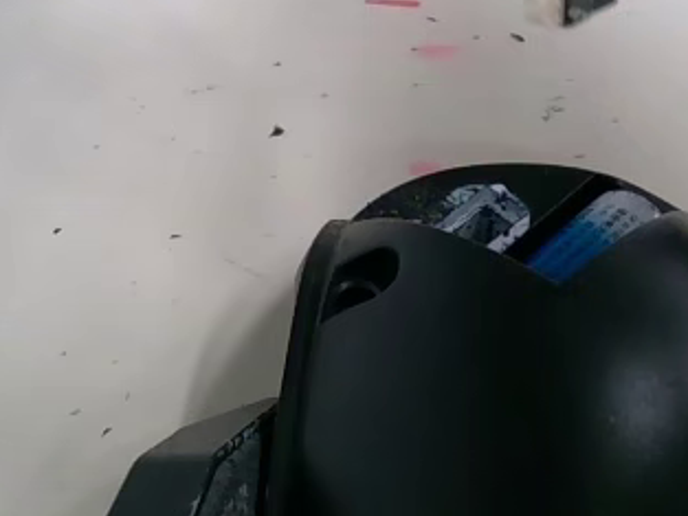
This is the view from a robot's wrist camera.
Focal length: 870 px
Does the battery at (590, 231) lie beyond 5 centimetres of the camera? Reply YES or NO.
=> YES.
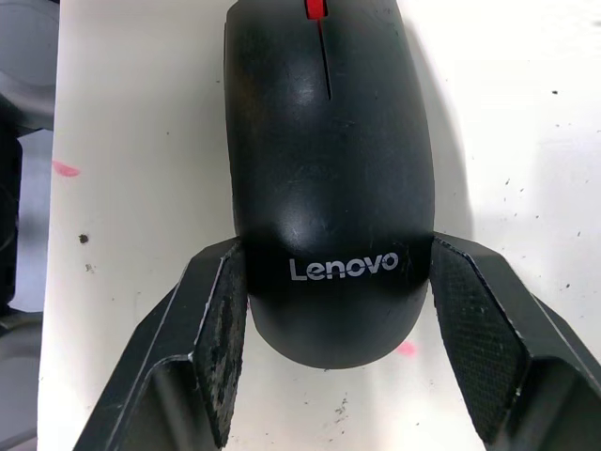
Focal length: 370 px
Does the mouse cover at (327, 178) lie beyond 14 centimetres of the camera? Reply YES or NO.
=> NO.
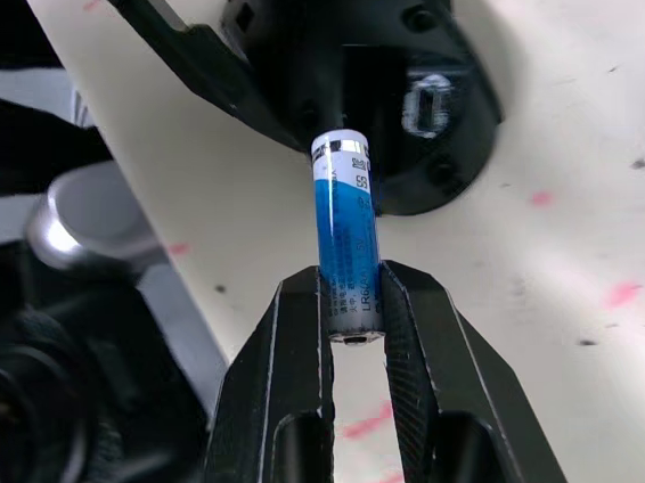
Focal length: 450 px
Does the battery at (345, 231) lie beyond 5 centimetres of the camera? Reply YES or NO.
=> YES.
